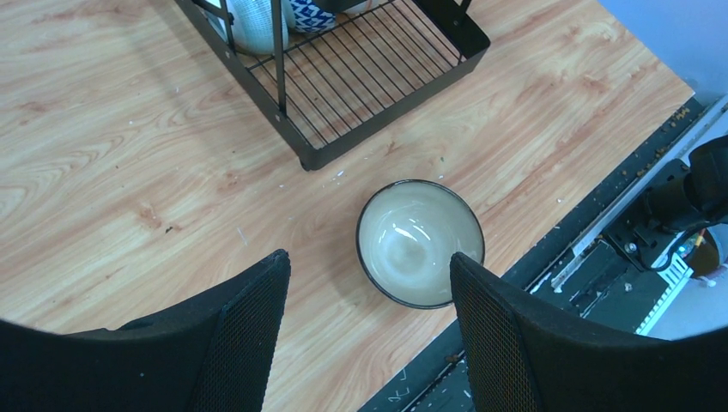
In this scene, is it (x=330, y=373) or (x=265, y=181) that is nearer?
(x=330, y=373)

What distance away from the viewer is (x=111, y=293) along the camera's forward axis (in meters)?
0.353

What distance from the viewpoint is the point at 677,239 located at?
48.1cm

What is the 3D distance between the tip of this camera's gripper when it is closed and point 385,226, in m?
0.255

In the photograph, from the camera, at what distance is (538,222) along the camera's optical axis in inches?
18.46

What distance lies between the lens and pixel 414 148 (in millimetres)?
472

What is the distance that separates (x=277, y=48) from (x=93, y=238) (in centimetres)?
26.6

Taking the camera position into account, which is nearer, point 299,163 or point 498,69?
point 299,163

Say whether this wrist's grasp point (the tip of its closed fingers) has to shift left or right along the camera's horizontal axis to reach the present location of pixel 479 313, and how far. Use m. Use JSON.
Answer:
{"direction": "right", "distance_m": 0.032}

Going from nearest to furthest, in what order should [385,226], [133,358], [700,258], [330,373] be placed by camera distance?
[133,358]
[330,373]
[385,226]
[700,258]

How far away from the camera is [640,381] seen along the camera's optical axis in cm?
4.8

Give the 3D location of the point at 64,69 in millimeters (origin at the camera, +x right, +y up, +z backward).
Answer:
(-352, 162, -422)

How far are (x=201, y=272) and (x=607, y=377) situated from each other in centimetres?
38.5

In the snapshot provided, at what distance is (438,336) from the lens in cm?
40.0

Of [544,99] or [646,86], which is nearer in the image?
[544,99]

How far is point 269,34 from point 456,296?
38.7 cm

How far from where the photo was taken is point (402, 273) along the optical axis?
1.324ft

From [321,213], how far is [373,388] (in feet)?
0.626

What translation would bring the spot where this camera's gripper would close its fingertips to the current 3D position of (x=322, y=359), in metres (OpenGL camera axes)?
(-0.047, -0.131, -0.219)

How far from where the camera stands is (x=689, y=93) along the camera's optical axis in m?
0.609

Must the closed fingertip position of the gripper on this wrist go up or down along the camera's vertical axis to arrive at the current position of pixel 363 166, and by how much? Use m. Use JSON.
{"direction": "up", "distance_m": 0.070}

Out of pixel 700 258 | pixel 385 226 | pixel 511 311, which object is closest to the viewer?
pixel 511 311

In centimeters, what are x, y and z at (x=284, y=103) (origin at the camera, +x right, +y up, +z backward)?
(-8.5, 10.5, -36.6)

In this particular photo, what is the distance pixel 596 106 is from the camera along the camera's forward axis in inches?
21.99

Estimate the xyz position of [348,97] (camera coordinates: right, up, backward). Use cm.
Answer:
(-2.8, 14.6, -48.0)

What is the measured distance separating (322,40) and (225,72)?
137 mm

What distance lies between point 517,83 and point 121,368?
590 mm
